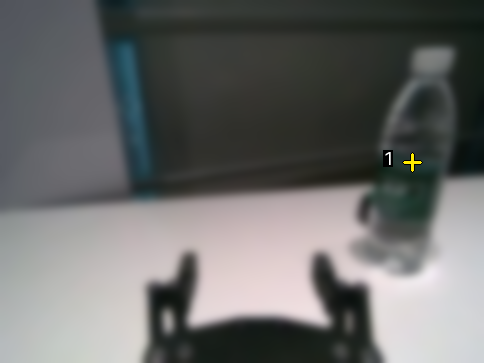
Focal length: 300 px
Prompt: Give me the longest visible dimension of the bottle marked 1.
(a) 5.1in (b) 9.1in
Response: b

